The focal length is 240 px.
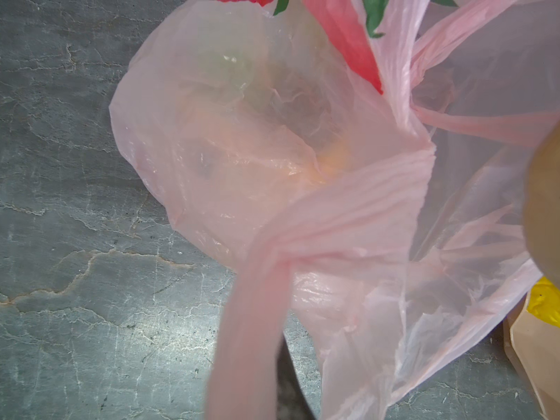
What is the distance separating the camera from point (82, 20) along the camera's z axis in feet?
0.617

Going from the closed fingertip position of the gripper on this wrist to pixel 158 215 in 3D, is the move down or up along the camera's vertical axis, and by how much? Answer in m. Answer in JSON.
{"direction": "up", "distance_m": 0.043}

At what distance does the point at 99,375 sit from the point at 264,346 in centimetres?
19.7

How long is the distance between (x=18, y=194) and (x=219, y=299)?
0.593 ft

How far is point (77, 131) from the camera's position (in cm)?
18.5

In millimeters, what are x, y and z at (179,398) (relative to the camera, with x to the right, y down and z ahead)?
(-88, 153, 204)

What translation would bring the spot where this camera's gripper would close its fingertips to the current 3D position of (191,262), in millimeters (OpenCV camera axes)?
(-75, -3, 114)

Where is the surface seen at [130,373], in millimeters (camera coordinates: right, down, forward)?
(-126, 128, 192)

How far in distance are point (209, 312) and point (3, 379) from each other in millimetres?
153

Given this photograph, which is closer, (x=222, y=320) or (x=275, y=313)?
(x=275, y=313)

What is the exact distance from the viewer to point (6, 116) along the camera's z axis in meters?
0.170

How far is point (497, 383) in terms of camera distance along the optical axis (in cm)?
32.0

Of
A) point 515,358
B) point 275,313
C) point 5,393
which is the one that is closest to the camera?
point 275,313

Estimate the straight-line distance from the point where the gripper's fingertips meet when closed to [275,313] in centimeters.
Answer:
1.1

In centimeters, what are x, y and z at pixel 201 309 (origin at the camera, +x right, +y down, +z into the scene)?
(-7.2, 8.5, 21.2)

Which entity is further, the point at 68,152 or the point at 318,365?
the point at 318,365

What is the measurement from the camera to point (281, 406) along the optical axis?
2.32 inches

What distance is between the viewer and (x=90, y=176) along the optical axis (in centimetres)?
18.7

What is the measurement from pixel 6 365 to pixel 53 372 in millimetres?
31

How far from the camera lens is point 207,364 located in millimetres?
212

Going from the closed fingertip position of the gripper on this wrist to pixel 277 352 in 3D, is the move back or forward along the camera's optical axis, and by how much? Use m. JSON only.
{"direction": "back", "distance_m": 0.021}

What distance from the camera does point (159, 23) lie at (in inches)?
8.18

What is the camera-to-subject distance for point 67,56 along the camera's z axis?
184 millimetres

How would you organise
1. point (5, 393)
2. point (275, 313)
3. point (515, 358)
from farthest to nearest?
point (515, 358) → point (5, 393) → point (275, 313)

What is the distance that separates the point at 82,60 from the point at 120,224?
13.7cm

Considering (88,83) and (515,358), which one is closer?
(88,83)

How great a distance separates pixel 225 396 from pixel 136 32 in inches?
10.63
